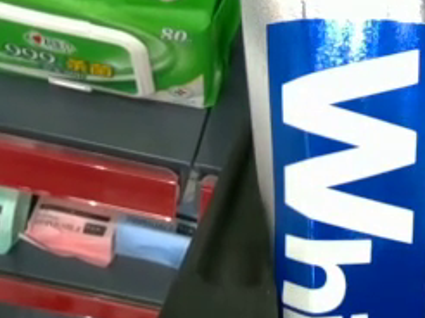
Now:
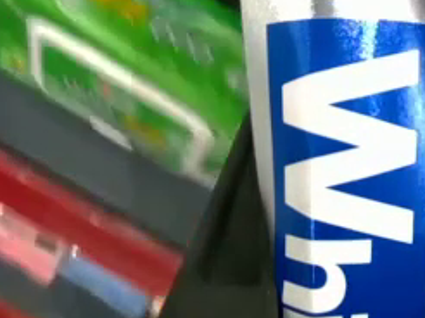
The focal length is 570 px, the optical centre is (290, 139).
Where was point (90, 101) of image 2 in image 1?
[32, 56]
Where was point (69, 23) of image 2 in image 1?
out of view
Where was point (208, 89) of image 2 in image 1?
out of view
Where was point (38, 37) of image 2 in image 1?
out of view
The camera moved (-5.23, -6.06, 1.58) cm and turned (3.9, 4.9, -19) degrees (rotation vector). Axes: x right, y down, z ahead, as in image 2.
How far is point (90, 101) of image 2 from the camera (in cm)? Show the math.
Match in image 1: (32, 56)
Lens distortion: small
With the camera's turn undone = (32, 56) rotated by (-3.9, -4.9, 19) degrees = (12, 2)
Parallax in y = 2 - 101 = -99 px
Pixels from centre = 2 - 139 = -137 px
Depth = (focal length × move down - pixels from centre × move ahead) / parallax = (570 × (-6.06) - (-137) × 1.58) / (-99) = (-3454.2 - (-216.46)) / (-99) = -3237.74 / (-99) = 32.7 cm
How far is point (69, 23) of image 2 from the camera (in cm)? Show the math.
Match in image 1: out of view, so can't triangulate
Depth ≈ 29.1 cm
